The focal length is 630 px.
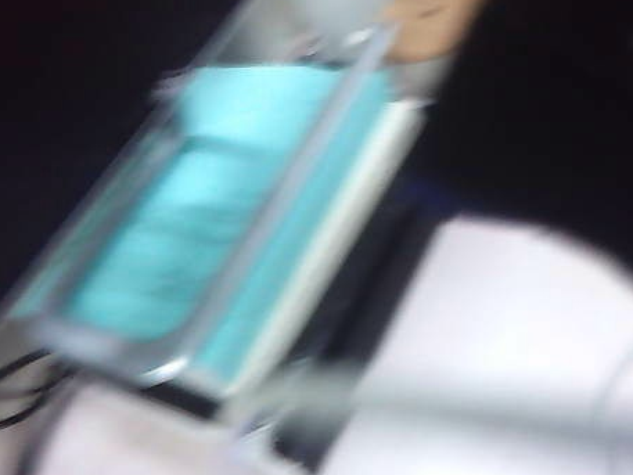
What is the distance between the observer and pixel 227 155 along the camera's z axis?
18.74 inches

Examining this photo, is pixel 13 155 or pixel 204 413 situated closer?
pixel 13 155

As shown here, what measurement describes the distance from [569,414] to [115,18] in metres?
0.334

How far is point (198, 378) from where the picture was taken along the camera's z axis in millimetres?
373

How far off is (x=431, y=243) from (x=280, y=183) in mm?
128

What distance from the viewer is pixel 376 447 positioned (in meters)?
0.389

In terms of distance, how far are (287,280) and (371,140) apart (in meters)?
0.130

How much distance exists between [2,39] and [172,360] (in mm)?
180

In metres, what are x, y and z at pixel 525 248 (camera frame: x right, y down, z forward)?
(0.149, 0.008, 0.440)

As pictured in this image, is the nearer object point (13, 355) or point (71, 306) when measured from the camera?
point (71, 306)

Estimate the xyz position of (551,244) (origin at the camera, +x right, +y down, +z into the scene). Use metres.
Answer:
(0.165, 0.005, 0.432)

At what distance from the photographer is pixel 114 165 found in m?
0.360

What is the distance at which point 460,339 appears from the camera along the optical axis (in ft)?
1.360

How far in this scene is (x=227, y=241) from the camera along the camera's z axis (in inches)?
16.40

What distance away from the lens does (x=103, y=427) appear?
487 mm

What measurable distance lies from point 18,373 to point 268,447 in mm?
250

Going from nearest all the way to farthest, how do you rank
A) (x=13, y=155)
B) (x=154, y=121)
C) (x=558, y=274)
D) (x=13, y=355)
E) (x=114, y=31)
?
(x=13, y=155)
(x=114, y=31)
(x=154, y=121)
(x=558, y=274)
(x=13, y=355)

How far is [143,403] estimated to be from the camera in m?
0.427

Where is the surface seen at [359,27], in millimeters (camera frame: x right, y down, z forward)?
(42, -202, 615)

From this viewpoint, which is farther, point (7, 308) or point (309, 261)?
point (309, 261)

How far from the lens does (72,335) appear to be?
0.410 meters

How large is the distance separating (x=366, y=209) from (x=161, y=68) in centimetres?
16.6

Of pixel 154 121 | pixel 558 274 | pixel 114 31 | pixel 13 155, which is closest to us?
pixel 13 155
